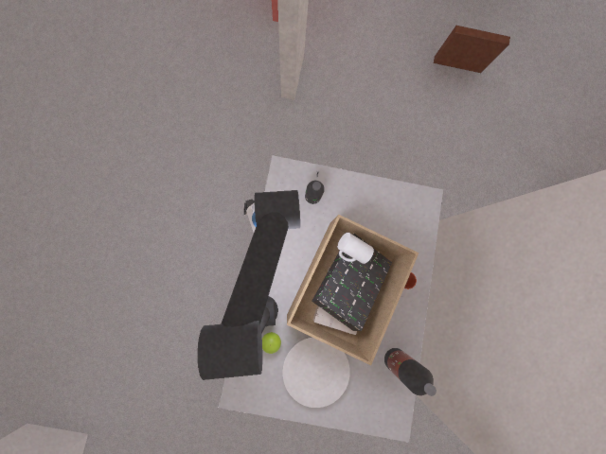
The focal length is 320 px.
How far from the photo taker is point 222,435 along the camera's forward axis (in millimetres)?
1939

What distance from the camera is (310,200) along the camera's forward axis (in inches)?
48.45

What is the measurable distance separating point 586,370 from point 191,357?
6.248 ft

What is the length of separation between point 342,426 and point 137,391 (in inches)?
55.79

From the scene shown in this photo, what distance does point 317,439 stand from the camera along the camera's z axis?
1.963m

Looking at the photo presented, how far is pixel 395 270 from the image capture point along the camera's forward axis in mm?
1187

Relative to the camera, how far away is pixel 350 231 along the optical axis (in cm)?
120.1

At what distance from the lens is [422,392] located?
0.952m

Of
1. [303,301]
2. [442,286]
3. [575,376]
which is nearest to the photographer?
[575,376]

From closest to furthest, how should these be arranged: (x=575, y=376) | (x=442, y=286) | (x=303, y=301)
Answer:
(x=575, y=376), (x=303, y=301), (x=442, y=286)

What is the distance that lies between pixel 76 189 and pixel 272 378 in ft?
6.019

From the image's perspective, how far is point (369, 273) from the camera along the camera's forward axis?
114.4 centimetres

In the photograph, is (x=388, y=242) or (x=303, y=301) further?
(x=303, y=301)

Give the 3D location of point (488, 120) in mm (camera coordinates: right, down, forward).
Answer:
(1342, -772, 2287)

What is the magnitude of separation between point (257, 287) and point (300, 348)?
2.346ft

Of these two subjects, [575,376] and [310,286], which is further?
[310,286]

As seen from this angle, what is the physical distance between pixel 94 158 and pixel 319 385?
6.646 feet

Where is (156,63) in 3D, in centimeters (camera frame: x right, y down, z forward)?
(-102.9, -114.9, 221.9)

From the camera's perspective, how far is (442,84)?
2.306 meters

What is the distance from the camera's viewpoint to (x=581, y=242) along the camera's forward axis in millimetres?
949

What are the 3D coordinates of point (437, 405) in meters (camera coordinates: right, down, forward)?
(0.662, 0.876, 1.548)

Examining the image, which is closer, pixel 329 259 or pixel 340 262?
pixel 340 262

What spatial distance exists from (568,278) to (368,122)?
62.87 inches
